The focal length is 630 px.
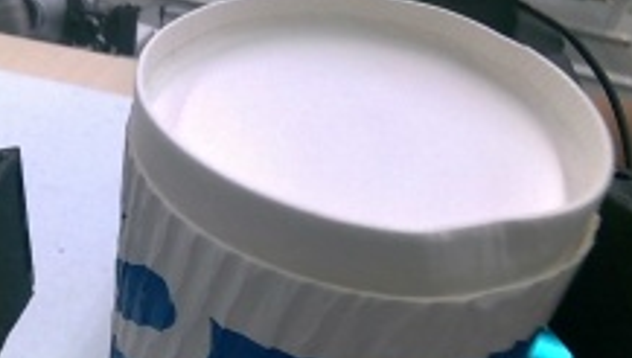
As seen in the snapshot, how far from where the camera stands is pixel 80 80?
50.3cm

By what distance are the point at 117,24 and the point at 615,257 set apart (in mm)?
1926

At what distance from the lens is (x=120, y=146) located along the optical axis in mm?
423

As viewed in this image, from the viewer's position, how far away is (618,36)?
3568 mm

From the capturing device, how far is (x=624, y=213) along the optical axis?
0.089m

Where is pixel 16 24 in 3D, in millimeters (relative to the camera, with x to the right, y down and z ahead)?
(-881, -456, 1746)

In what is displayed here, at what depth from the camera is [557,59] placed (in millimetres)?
175

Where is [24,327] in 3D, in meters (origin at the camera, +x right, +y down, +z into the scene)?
(-0.133, 0.068, 0.273)

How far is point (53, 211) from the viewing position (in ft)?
1.141

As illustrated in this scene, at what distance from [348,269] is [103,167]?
0.366 m

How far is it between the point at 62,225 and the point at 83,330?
0.267 feet

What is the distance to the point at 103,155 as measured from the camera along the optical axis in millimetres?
408

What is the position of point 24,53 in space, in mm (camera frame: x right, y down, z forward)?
(-256, -110, 523)

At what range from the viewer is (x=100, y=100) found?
473mm

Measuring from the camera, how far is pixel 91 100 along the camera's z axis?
0.470m
